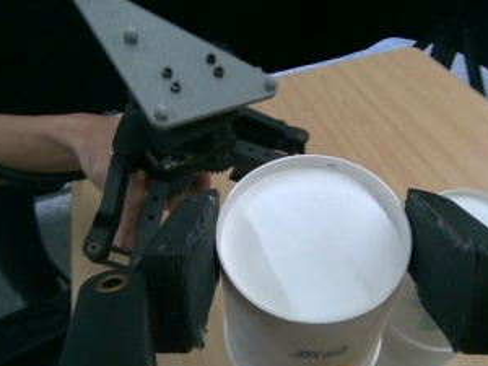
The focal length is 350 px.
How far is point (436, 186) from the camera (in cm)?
42.6
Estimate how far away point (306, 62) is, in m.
1.413
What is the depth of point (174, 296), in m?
0.069
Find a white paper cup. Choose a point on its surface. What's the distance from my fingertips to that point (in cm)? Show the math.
Where the fingertips would meet: pixel (308, 215), depth ≈ 11.2 cm
White paper cup: pixel (313, 228), depth ≈ 9.0 cm
Ahead = object depth - fingertip depth = 9.0 - 11.2 = -2.2 cm
Right of the fingertips ≈ -0.1 cm
Down from the fingertips ≈ 0.2 cm
Straight-line distance = √(ahead² + right² + down²) = √((-2.2)² + (-0.1)² + 0.2²) = 2.2 cm
